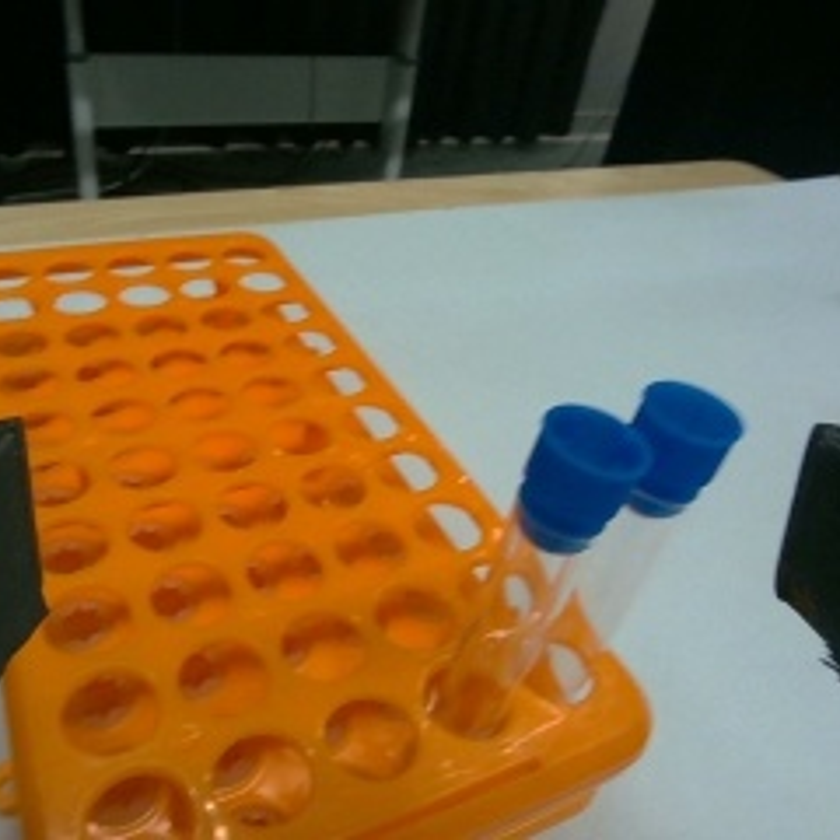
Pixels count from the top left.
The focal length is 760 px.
Would the orange rack @ (271, 526) sit on the left once the photo is rotated through 180 degrees?
(1) yes (2) no
Answer: 2
Suppose the photo fades out column by column, beginning on the left. Is the blue cap @ (589, 453) gone before the middle of the picture?
(1) no (2) yes
Answer: 1
